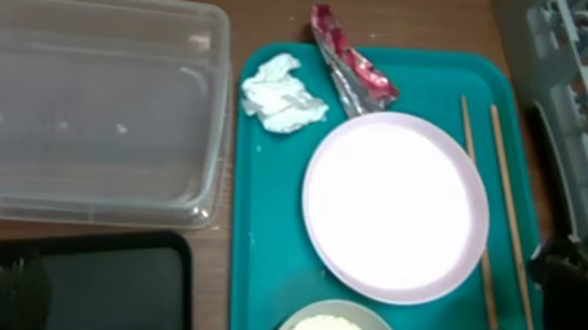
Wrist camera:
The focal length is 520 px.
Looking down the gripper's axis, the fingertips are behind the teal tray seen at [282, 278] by 28.6 cm.
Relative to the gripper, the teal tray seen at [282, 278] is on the left.
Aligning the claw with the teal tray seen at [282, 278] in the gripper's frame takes 1.6 cm to the left and 29.3 cm down.
